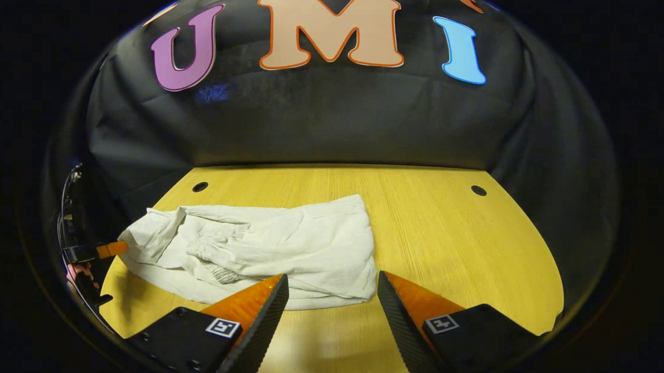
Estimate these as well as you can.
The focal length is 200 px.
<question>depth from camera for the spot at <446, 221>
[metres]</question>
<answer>Around 0.382 m</answer>
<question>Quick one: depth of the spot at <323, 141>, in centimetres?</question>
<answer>Around 56.3 cm</answer>
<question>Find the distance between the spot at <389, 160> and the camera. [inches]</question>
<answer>Around 23.5 in</answer>
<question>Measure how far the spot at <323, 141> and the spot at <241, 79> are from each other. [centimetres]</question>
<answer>Around 32.6 cm</answer>
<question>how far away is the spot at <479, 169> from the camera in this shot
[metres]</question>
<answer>Around 0.582 m</answer>
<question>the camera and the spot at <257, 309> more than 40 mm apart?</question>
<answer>Yes</answer>
